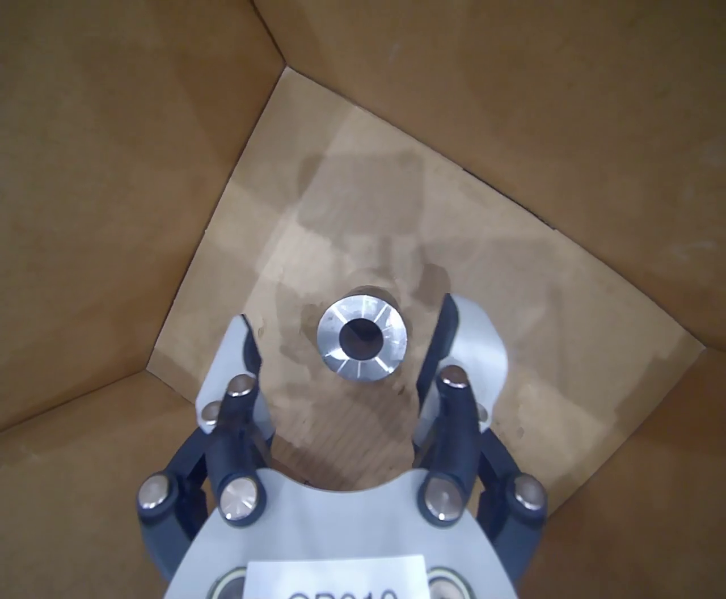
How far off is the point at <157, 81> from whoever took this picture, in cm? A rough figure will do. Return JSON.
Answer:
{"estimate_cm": 9}
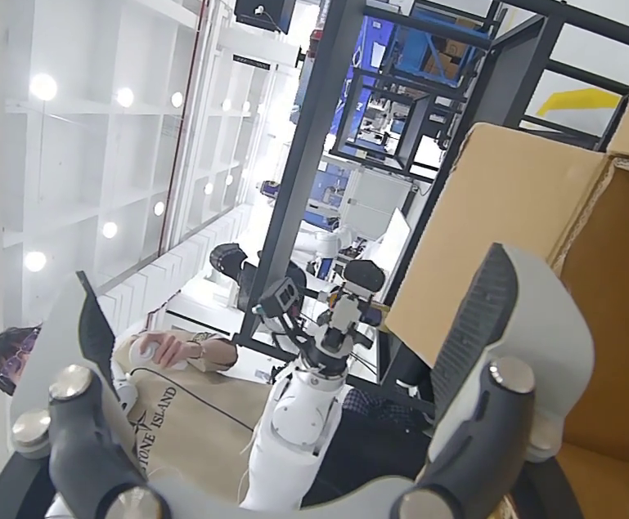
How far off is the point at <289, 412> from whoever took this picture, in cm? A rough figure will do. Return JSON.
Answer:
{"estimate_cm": 57}
